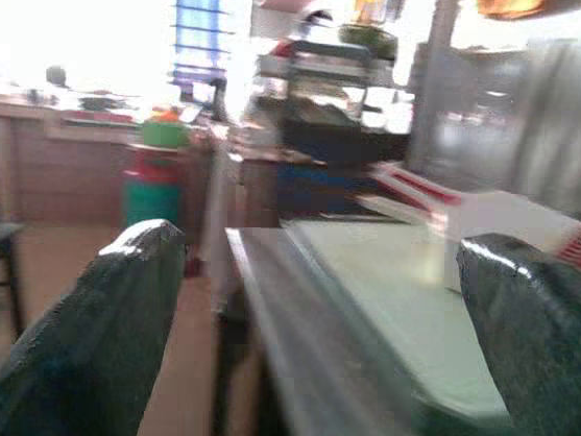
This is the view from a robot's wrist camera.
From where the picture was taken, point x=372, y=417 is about 24cm away.
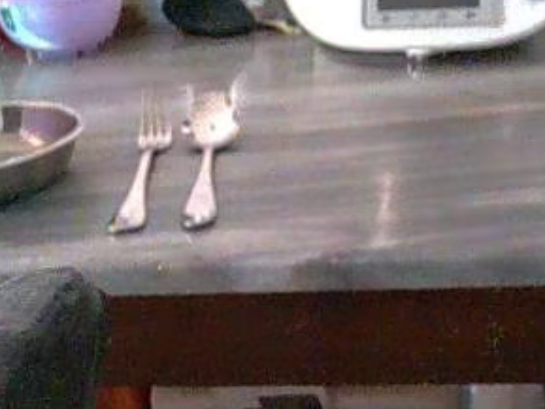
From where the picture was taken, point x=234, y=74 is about 73cm away.
